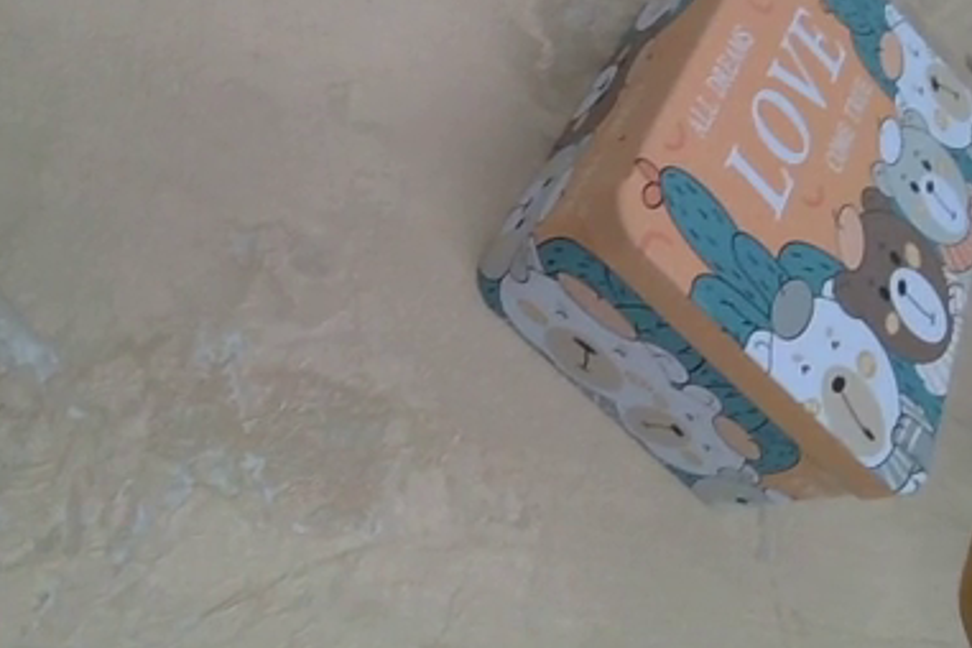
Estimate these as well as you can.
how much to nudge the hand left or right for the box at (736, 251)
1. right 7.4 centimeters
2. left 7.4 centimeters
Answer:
1
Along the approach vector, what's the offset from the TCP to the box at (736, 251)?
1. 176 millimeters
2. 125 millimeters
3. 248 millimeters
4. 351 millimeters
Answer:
1
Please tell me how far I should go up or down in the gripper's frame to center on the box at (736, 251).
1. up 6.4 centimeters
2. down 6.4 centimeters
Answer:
2
